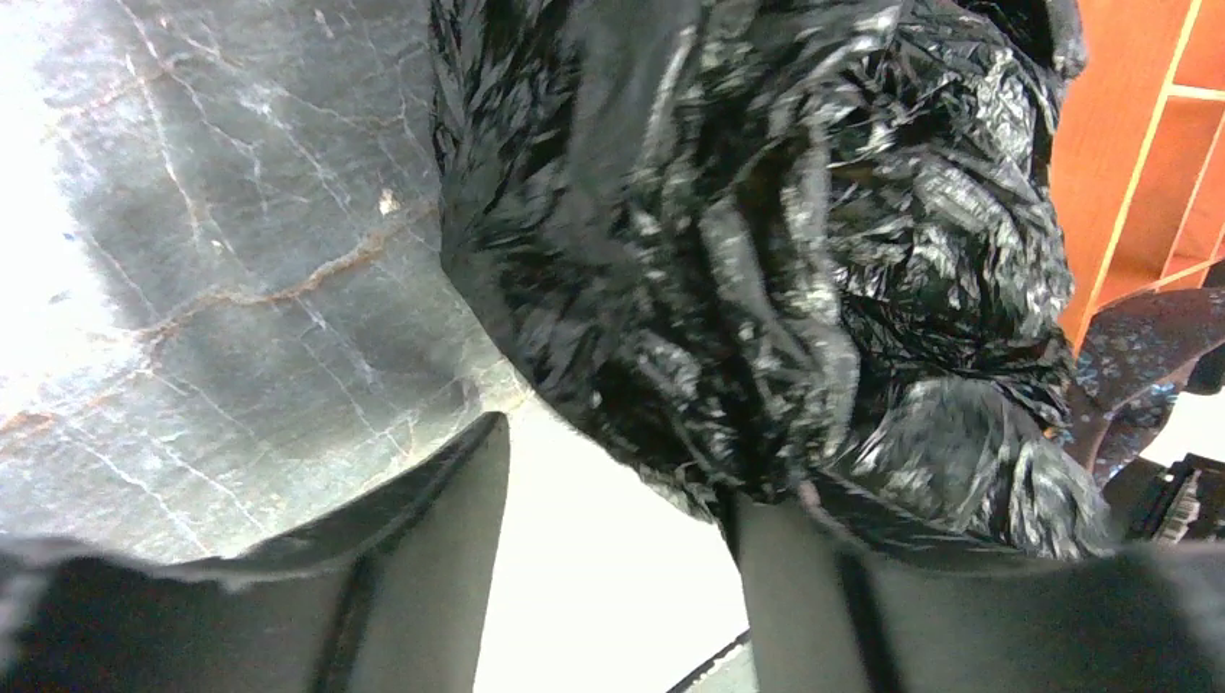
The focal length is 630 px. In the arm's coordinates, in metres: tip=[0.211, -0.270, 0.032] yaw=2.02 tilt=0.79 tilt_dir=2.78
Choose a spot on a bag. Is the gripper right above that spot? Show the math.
Bag: at (753, 217)
Spot straight below the gripper: (561, 391)
Error right in the picture: about -0.010 m, ignoring height (the point only appears right of the landing spot because of the viewpoint)
Error up in the picture: about 0.057 m
Picture right, in the arm's axes = (cos(yaw), sin(yaw)) = (cos(2.02), sin(2.02)) = (-0.434, 0.901)
Picture up, in the arm's axes = (-sin(yaw), cos(yaw)) = (-0.901, -0.434)
Move = error right * picture right + error up * picture up = -0.010 * (-0.434, 0.901) + 0.057 * (-0.901, -0.434) = (-0.047, -0.034) m
Goal = tip + move = (0.211, -0.270) + (-0.047, -0.034) = (0.164, -0.304) m
Distance to move = sqrt((-0.047)^2 + (-0.034)^2) = 0.058 m
Lined up (within 0.02 m)? 0.058 >= 0.02, so no
